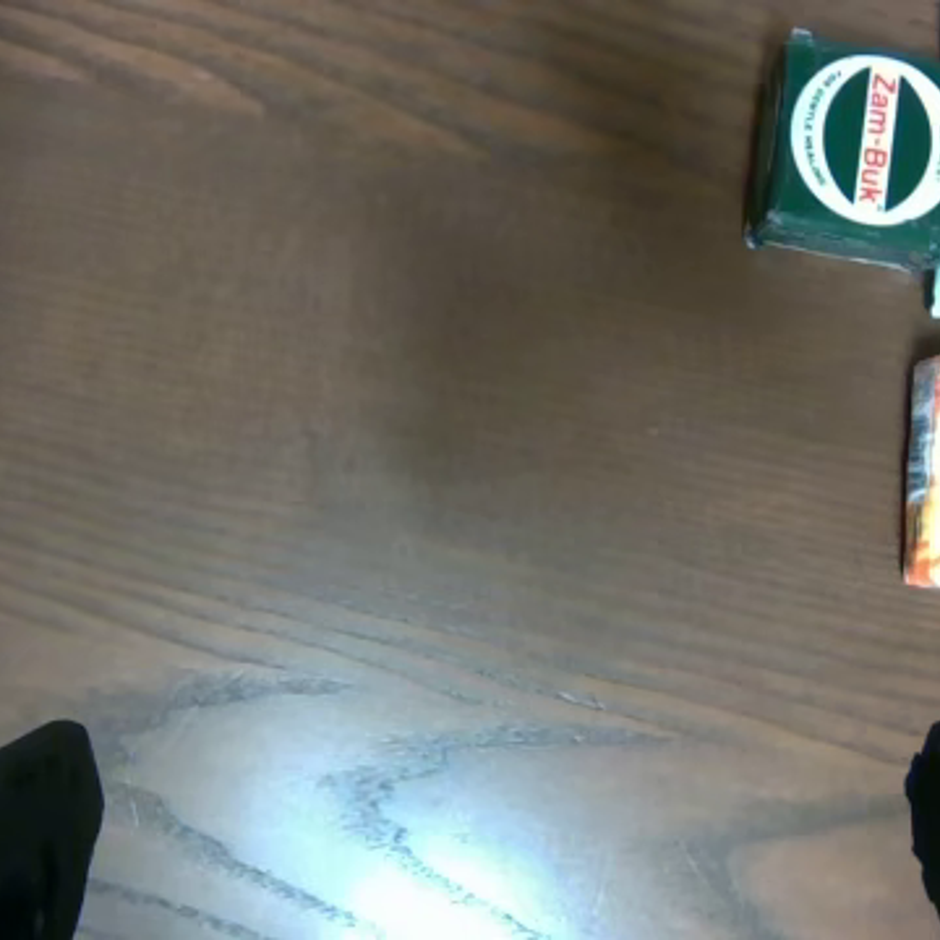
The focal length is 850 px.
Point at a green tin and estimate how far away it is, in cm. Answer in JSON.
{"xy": [860, 165], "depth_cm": 26.4}
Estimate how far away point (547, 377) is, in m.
0.28
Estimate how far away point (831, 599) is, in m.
0.28
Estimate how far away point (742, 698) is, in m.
0.28
